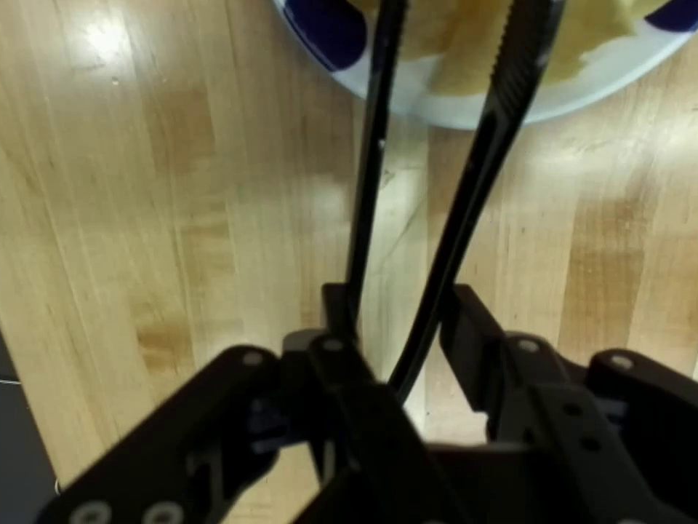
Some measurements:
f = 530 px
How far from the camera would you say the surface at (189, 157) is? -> 20 centimetres
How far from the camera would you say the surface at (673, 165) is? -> 19 centimetres
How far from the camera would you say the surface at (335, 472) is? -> 10 centimetres
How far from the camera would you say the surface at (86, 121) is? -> 20 centimetres
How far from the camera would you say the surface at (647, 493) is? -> 8 centimetres
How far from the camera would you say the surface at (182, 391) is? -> 10 centimetres
